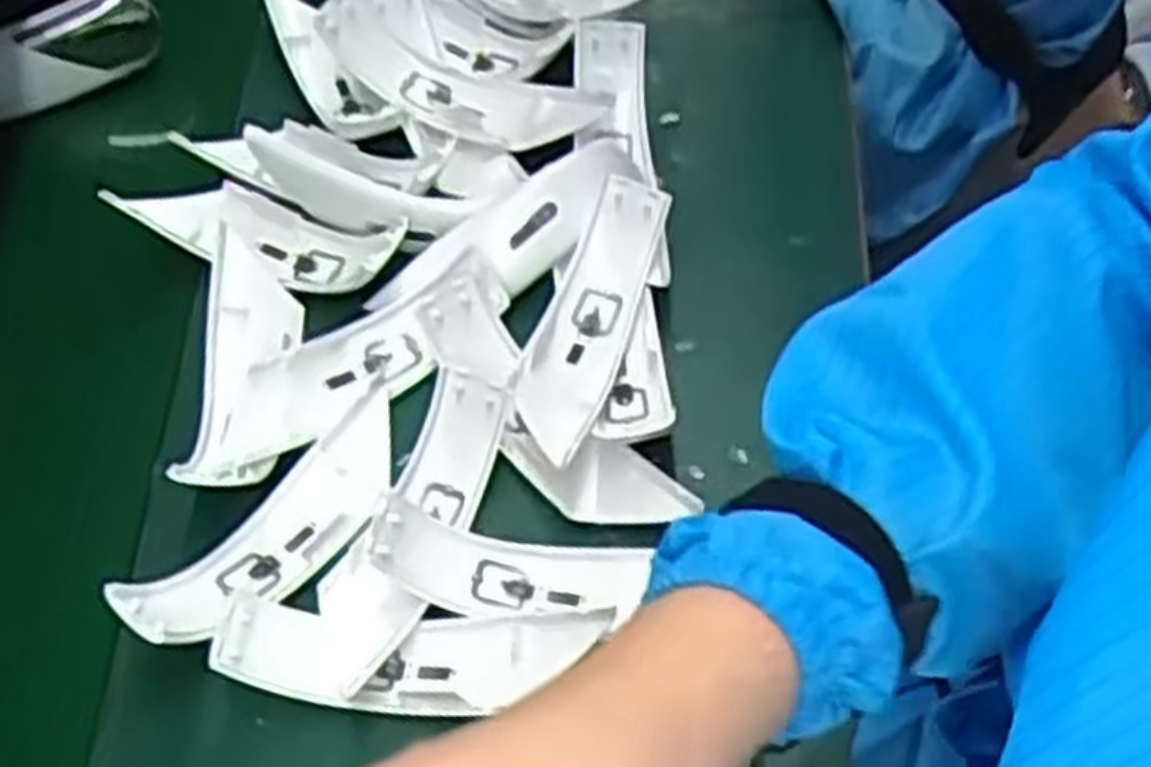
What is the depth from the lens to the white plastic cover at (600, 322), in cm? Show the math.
Edges: (655, 190), (535, 445)
True span across the line of sight ≈ 15.1 cm
Apparent span = √((655 - 535)² + (445 - 190)²) = 282 px
Focal length ≈ 1220 px
Distance = focal length × true span / apparent span = 1220 × 15.1 / 282 = 65.3 cm
